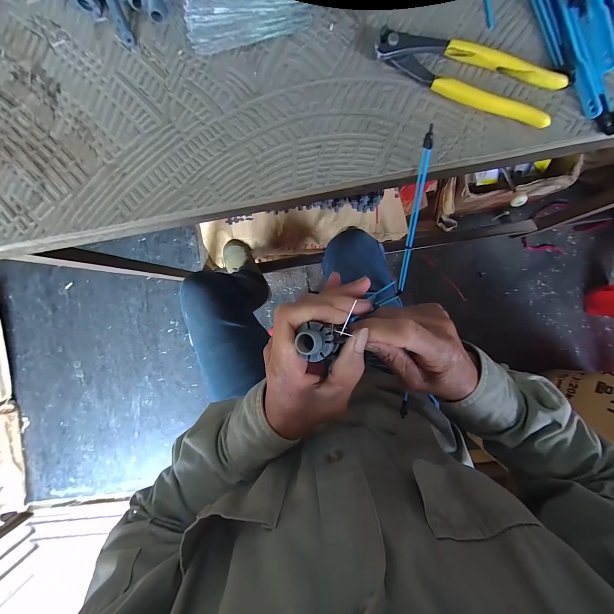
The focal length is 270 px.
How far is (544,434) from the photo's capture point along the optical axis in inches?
9.67

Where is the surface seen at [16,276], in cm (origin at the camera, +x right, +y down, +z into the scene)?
(-116.4, -12.2, 110.1)

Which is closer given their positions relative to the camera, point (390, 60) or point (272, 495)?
point (272, 495)

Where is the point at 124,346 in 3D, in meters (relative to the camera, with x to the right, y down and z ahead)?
(-0.708, 0.154, 1.068)

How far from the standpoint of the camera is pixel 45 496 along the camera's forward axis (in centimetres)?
109.0

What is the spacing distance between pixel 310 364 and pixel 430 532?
0.401 feet

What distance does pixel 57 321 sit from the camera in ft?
3.528

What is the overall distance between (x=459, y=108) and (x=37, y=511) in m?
1.743

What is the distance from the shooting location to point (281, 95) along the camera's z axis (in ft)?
0.877

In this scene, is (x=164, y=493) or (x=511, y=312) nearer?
(x=164, y=493)

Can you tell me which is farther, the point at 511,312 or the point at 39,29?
the point at 511,312

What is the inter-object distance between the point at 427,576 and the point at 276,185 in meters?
0.301

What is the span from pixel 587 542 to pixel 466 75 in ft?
1.231

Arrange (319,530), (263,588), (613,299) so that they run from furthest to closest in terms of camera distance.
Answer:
(613,299) → (319,530) → (263,588)

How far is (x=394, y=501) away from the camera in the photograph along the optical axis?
18.2cm

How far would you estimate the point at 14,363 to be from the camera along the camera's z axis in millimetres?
1076

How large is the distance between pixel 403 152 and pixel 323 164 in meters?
0.076

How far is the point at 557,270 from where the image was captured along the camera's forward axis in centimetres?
91.5

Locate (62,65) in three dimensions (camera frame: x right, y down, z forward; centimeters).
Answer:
(-25.0, -24.7, 28.1)

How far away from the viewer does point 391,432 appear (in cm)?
32.6

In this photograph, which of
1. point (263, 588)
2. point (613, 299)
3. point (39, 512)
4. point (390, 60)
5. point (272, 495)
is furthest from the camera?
point (39, 512)

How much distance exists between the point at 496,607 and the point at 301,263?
3.066 ft

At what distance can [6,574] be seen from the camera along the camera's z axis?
97.0cm
